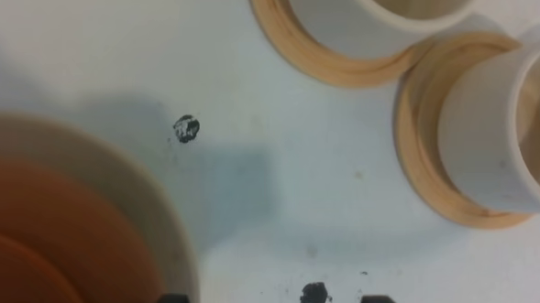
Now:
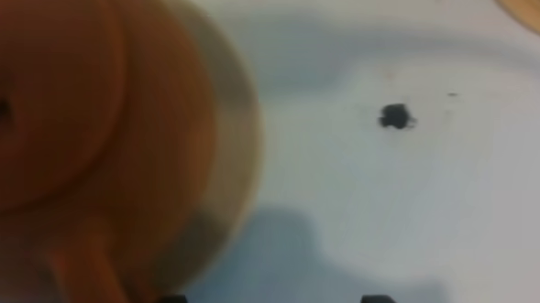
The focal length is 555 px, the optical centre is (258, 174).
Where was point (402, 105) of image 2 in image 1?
[322, 284]
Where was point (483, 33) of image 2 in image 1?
[393, 214]
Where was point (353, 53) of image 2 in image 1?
[280, 231]
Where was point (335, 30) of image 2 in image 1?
[264, 207]
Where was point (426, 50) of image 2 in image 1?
[344, 230]
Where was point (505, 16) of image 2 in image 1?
[412, 199]
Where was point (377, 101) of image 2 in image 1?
[299, 279]
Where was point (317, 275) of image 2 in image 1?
out of view
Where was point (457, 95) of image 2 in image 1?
[367, 274]
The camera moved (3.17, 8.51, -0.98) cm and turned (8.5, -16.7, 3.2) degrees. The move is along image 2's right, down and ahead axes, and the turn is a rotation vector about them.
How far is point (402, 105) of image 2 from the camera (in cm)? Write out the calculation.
Match in image 1: (322, 284)
Lens distortion: small
Without the rotation = (322, 284) rotated by (-8.5, 16.7, -3.2) degrees = (514, 378)
Parallax in y = 378 - 105 = 273 px
Pixels from centre = 378 - 174 = 204 px
Depth = (focal length · move down - pixels from centre · move ahead) / parallax = (555 · 8.51 - 204 · (-0.98)) / 273 = (4723.05 - (-199.92)) / 273 = 4922.97 / 273 = 18.0 cm
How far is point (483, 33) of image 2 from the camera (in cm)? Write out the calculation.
Match in image 1: (393, 214)
Lens distortion: small
Without the rotation = (393, 214) rotated by (-8.5, 16.7, -3.2) degrees = (594, 296)
Parallax in y = 296 - 33 = 263 px
Pixels from centre = 296 - 174 = 122 px
Depth = (focal length · move down - pixels from centre · move ahead) / parallax = (555 · 8.51 - 122 · (-0.98)) / 263 = (4723.05 - (-119.56)) / 263 = 4842.61 / 263 = 18.4 cm
